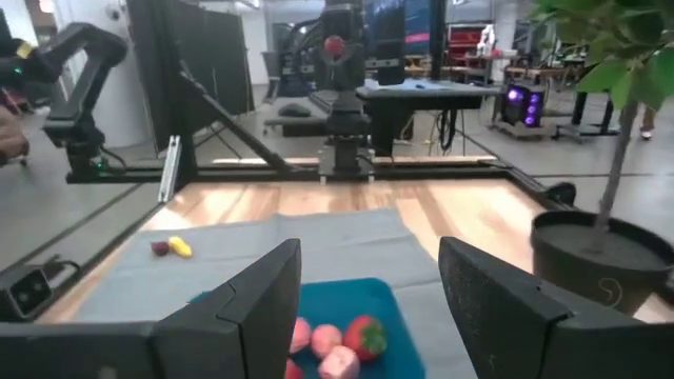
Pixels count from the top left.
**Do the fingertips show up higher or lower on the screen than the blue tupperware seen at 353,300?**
higher

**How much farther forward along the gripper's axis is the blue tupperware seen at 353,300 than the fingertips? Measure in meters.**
roughly 0.18m

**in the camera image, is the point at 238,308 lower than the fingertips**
yes

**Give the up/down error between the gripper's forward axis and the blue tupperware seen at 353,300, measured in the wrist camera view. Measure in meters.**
0.16m down

